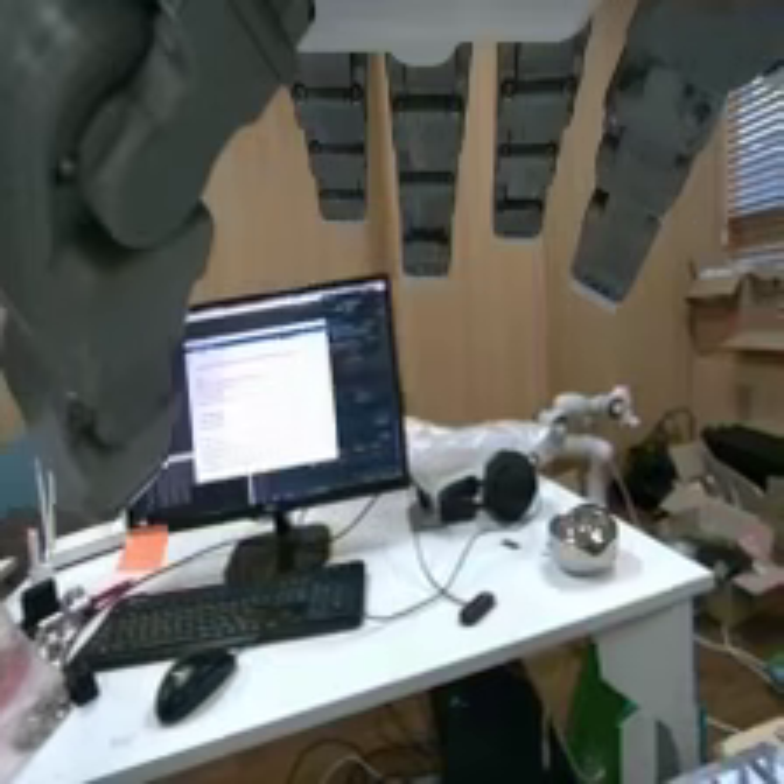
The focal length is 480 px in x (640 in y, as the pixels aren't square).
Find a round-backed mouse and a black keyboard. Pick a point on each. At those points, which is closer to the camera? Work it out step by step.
Round-backed mouse: pixel (197, 684), depth: about 61.6 cm
Black keyboard: pixel (229, 614), depth: about 77.0 cm
Compare the depths: 61.6 < 77.0
Answer: round-backed mouse
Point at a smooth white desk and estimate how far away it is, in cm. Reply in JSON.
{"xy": [393, 673], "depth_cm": 62.2}
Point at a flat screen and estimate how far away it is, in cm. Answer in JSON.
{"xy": [264, 404], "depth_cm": 93.6}
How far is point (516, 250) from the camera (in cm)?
260.8
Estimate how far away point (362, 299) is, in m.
0.96
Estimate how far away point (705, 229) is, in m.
3.04
